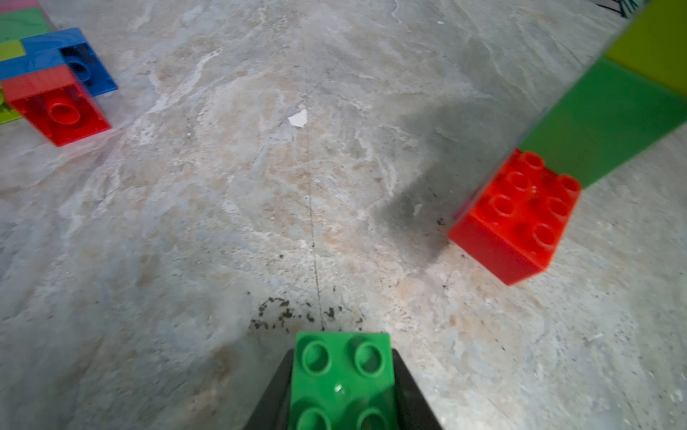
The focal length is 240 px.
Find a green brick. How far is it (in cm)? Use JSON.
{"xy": [342, 380], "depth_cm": 7.2}
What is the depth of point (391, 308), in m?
0.13
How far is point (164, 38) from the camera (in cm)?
22.5
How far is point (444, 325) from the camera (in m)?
0.13
